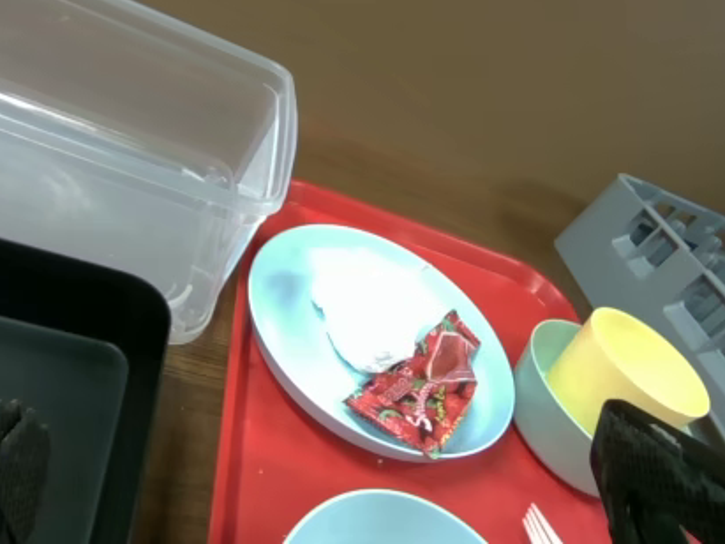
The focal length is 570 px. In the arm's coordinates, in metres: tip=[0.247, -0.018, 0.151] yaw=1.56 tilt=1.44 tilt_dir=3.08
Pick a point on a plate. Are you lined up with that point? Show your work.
Plate: at (284, 290)
Where the gripper would land, going straight down: below the picture
Error right in the picture ≈ 0.046 m
Error up in the picture ≈ 0.225 m
Picture right, in the arm's axes = (cos(yaw), sin(yaw)) = (cos(1.56), sin(1.56)) = (0.011, 1.000)
Picture up, in the arm's axes = (-sin(yaw), cos(yaw)) = (-1.000, 0.011)
Move = error right · picture right + error up · picture up = 0.046 · (0.011, 1.000) + 0.225 · (-1.000, 0.011) = (-0.224, 0.048) m
Goal = tip + move = (0.247, -0.018) + (-0.224, 0.048) = (0.023, 0.030) m
Length of the move = √((-0.224)² + 0.048²) = 0.229 m
Lined up (within 0.02 m)? 0.229 ≥ 0.02, so no
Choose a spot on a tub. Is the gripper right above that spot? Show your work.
Tub: at (18, 140)
Where the gripper would land, going straight down: below the picture
Error right in the picture ≈ -0.104 m
Error up in the picture ≈ 0.150 m
Picture right, in the arm's axes = (cos(yaw), sin(yaw)) = (cos(1.56), sin(1.56)) = (0.011, 1.000)
Picture up, in the arm's axes = (-sin(yaw), cos(yaw)) = (-1.000, 0.011)
Move = error right · picture right + error up · picture up = -0.104 · (0.011, 1.000) + 0.150 · (-1.000, 0.011) = (-0.151, -0.102) m
Goal = tip + move = (0.247, -0.018) + (-0.151, -0.102) = (0.096, -0.120) m
Length of the move = √((-0.151)² + (-0.102)²) = 0.182 m
Lined up (within 0.02 m)? 0.182 ≥ 0.02, so no
